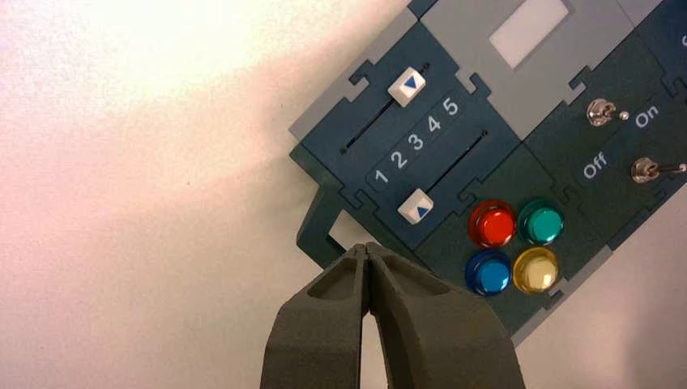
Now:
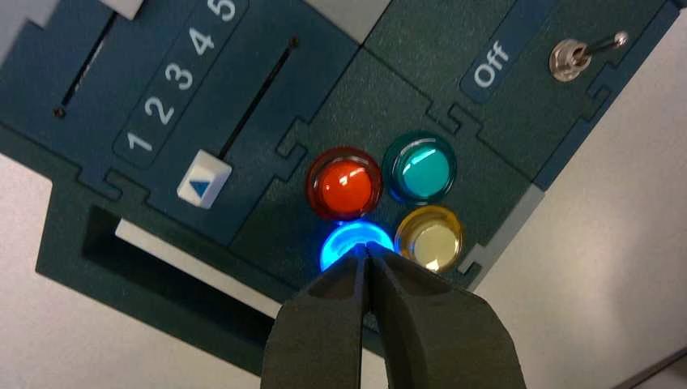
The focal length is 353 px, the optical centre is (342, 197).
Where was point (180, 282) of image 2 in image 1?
hidden
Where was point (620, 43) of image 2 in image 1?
[683, 170]
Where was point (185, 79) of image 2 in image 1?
[418, 144]
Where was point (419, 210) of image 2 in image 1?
[534, 248]
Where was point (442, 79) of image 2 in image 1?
[564, 169]
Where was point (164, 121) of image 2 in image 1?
[400, 166]
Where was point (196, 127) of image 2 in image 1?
[416, 173]
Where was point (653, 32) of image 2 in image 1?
out of view
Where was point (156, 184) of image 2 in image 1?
[384, 203]
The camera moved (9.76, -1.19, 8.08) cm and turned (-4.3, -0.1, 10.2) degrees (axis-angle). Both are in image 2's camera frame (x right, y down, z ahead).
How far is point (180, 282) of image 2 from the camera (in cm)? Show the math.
Same point in image 1: hidden, so can't triangulate
Estimated depth ≈ 16.5 cm
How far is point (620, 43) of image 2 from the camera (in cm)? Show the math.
Same point in image 1: (683, 170)
Lens distortion: small
Without the rotation = (683, 170) rotated by (4.3, 0.1, -10.2) degrees = (677, 82)
Disparity in x = 677 − 620 = 57 px
Pixels from centre = 677 − 342 = 335 px
Depth = (focal length × move right − pixels from centre × move ahead) / disparity = (353 × 9.76 − 335 × 8.08) / 57 = (3445.28 − 2706.8) / 57 = 738.48 / 57 = 13.0 cm
